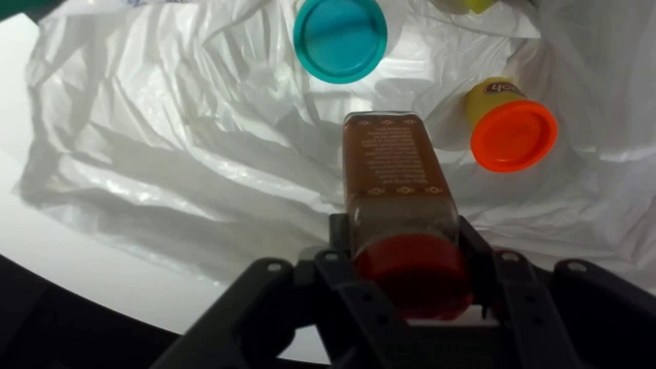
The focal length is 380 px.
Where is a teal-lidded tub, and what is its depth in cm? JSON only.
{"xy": [341, 41], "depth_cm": 20.6}
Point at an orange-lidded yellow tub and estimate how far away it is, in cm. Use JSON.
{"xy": [507, 128], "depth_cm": 23.8}
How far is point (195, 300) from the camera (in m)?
0.492
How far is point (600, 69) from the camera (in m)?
0.252
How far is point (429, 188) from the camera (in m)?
0.147
